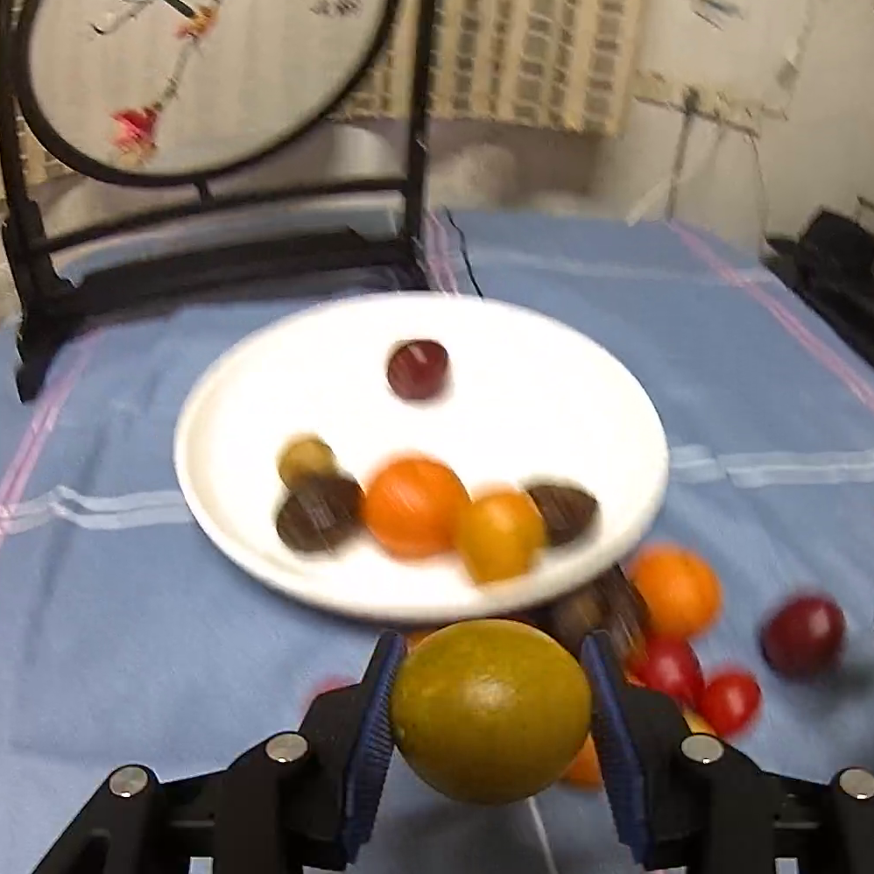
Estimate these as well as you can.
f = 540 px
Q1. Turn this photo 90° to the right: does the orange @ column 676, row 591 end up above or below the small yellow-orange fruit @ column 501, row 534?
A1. below

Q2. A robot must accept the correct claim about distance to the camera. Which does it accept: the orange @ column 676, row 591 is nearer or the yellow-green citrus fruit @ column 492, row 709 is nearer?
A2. the yellow-green citrus fruit is nearer

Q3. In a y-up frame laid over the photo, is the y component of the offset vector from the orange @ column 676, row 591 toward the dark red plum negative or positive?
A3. positive

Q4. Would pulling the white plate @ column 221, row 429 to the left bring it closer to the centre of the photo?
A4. no

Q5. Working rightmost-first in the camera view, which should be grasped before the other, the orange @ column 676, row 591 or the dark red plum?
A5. the orange

